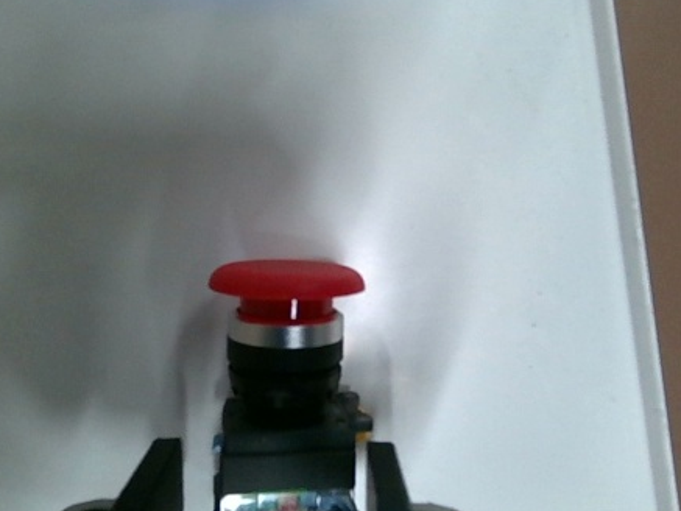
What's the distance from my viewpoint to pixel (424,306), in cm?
19 cm, roughly.
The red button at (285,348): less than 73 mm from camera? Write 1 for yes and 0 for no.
0
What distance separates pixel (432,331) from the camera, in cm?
Close to 19 cm.
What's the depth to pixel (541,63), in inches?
Depth: 7 in.
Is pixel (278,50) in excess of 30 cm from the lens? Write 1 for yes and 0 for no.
0
